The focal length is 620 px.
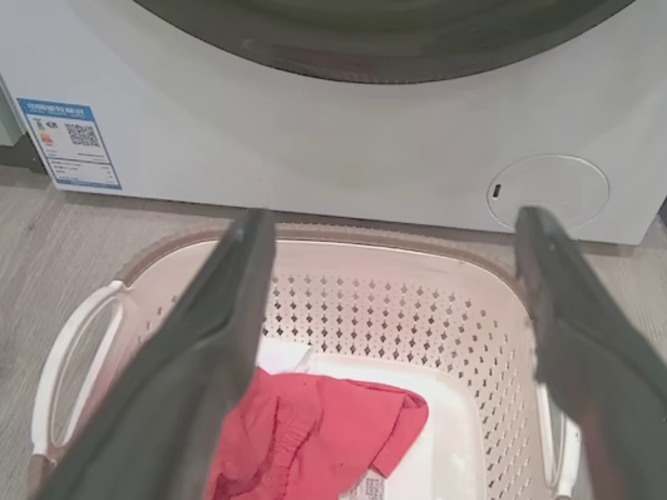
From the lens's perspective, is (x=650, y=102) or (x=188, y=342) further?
(x=650, y=102)

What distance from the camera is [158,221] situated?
0.662 metres

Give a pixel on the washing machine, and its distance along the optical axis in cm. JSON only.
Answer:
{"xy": [319, 134], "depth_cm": 53.4}

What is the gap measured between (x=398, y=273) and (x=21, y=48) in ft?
1.150

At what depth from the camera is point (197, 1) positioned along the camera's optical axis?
0.403m

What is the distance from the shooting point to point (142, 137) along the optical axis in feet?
1.872

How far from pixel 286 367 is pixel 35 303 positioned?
25.5 cm

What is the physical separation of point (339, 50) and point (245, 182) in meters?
0.223

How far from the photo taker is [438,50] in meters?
0.389

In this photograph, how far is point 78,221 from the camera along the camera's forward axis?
0.669m

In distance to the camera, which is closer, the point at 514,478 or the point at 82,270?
the point at 514,478

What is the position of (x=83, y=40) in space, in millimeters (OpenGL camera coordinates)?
(-195, 164, -490)

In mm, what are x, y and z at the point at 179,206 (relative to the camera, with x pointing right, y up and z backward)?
(-159, 47, -672)

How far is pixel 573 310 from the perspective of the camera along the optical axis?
0.255 feet

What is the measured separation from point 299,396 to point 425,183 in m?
0.219

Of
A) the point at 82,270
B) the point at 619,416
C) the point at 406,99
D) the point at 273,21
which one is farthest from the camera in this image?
the point at 82,270

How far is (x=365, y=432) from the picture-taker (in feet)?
1.574

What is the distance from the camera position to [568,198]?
21.83 inches
